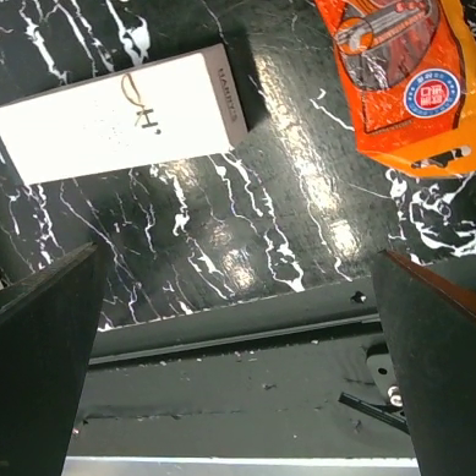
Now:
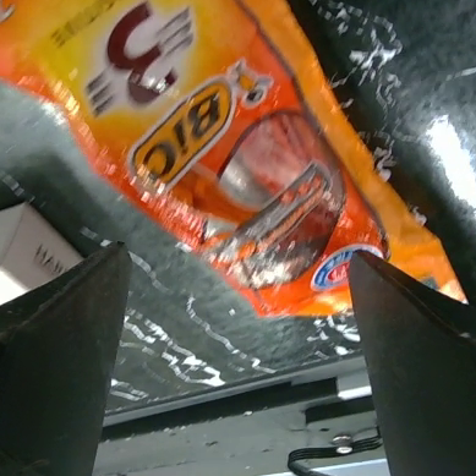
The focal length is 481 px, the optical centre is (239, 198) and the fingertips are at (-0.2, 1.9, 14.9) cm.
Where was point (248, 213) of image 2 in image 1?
[373, 7]
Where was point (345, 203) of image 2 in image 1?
[438, 29]
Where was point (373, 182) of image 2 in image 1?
[460, 25]
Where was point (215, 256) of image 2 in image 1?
[346, 38]
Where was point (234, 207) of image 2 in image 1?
[365, 0]
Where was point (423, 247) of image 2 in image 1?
out of view
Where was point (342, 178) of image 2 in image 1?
[439, 10]
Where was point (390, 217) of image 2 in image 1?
[470, 55]
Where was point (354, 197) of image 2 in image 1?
[445, 27]
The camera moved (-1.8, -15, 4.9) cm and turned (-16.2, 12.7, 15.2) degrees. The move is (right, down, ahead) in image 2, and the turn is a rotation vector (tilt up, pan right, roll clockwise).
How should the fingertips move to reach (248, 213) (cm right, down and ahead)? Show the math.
Match in image 1: (373, 7)
Lens distortion: small
With the camera's turn undone = (373, 7) rotated by (16.2, -12.7, -15.2) degrees = (195, -187)
Disparity in y = -187 − 213 = -400 px
Pixels from centre = -187 − 198 = -385 px
Depth = (focal length × move down − pixels from centre × move ahead) / disparity = (481 × (-15) − (-385) × 4.9) / (-400) = (-7215 − (-1886.5)) / (-400) = -5328.5 / (-400) = 13.3 cm
Right of the camera = (x − centre x) × depth / focal length = (248 − 239) × 13.3 / 481 = 0.2 cm
Down from the camera = (y − centre y) × depth / focal length = (213 − 198) × 13.3 / 481 = 0.4 cm
Offset = (right, down, depth) − fingertips = (0.2, 0.4, 13.3) − (-0.2, 1.9, 14.9) = (0.4, -1.5, -1.6) cm
Would the fingertips close on that exact spot? no
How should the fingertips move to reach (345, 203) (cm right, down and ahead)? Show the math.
Match in image 1: (438, 29)
Lens distortion: small
With the camera's turn undone = (438, 29) rotated by (16.2, -12.7, -15.2) degrees = (270, -169)
Disparity in y = -169 − 203 = -372 px
Pixels from centre = -169 − 198 = -367 px
Depth = (focal length × move down − pixels from centre × move ahead) / disparity = (481 × (-15) − (-367) × 4.9) / (-372) = (-7215 − (-1798.3)) / (-372) = -5416.7 / (-372) = 14.6 cm
Right of the camera = (x − centre x) × depth / focal length = (345 − 239) × 14.6 / 481 = 3.2 cm
Down from the camera = (y − centre y) × depth / focal length = (203 − 198) × 14.6 / 481 = 0.2 cm
Offset = (right, down, depth) − fingertips = (3.2, 0.2, 14.6) − (-0.2, 1.9, 14.9) = (3.4, -1.7, -0.3) cm
Would the fingertips close on that exact spot? maybe
